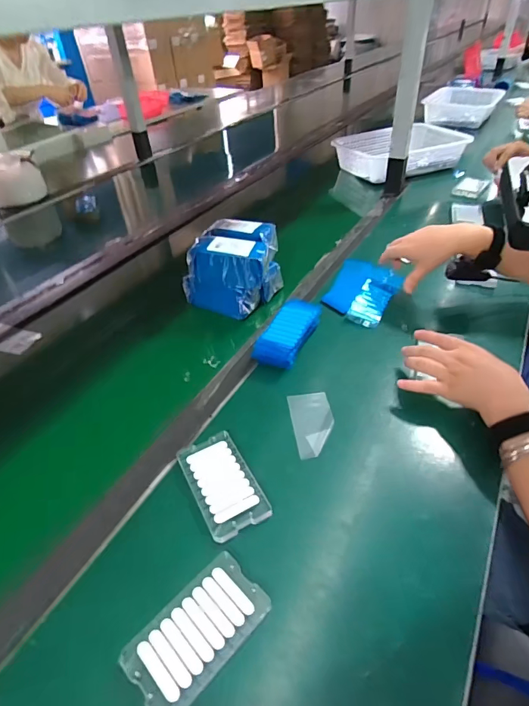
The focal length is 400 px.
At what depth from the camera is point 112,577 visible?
40.2 cm

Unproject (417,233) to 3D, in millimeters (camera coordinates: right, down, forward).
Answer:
(249, -195, 658)

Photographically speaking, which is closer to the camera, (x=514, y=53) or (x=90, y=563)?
(x=90, y=563)

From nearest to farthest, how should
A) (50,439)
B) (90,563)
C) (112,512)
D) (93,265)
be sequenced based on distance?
(90,563) → (112,512) → (50,439) → (93,265)

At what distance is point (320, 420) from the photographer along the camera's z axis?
52.7cm

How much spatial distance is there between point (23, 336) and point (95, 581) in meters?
0.469

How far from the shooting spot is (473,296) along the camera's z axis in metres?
0.744

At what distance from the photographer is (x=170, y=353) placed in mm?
649

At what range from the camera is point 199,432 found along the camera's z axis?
1.719 ft

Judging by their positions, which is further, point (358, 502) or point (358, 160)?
point (358, 160)

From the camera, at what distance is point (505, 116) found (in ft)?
5.701

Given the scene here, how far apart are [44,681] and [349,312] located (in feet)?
1.957

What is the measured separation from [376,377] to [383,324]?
0.428ft

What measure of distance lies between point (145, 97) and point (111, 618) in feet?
7.381

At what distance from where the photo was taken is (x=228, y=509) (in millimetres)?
437

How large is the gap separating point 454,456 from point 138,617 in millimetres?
375

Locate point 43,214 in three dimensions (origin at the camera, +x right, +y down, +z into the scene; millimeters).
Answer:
(-681, -424, 1240)

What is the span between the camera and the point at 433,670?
0.342 m

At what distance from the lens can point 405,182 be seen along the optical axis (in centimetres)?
107.9

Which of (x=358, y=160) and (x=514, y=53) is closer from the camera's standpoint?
(x=358, y=160)

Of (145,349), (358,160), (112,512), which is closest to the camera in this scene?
(112,512)

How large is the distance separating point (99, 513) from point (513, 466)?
460 millimetres

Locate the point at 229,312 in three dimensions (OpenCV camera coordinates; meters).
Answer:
(-0.062, -0.071, 0.710)
